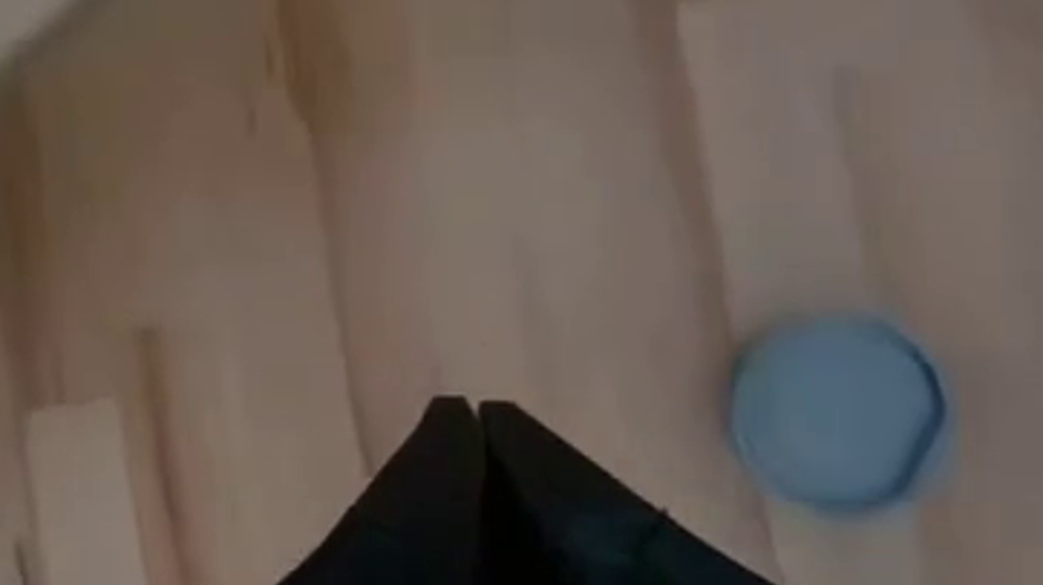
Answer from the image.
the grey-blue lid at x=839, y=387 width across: 64 mm
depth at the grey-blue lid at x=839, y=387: 292 mm
